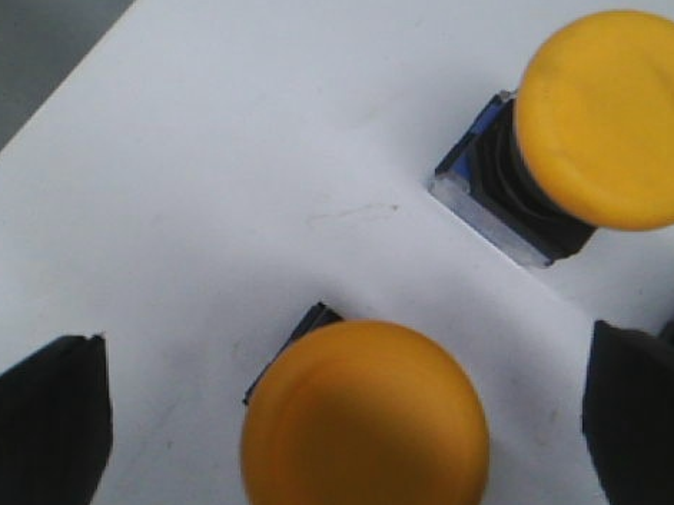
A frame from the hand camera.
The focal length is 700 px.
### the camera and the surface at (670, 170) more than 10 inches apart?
no

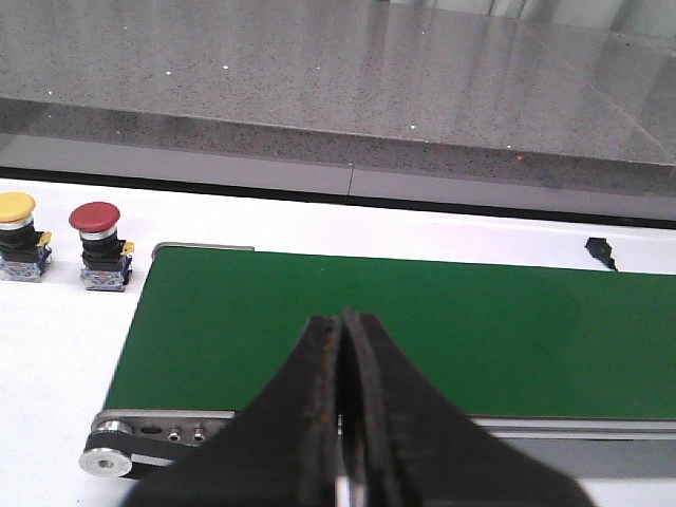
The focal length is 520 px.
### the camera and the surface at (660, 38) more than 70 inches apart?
no

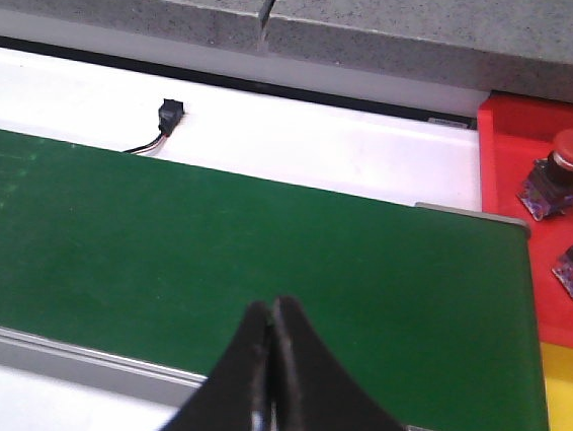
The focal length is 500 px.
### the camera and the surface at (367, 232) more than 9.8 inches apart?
yes

